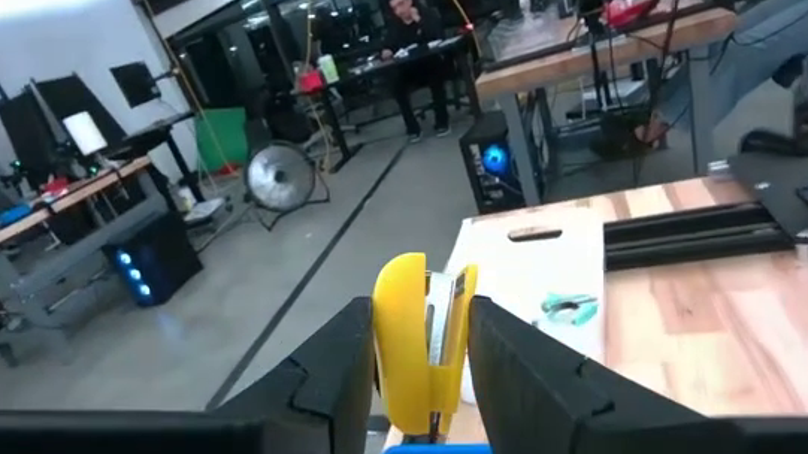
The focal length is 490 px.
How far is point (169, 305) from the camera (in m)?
3.050
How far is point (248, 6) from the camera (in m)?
4.962
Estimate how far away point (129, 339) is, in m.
2.804
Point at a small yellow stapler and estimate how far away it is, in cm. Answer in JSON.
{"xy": [421, 297], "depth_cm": 10.3}
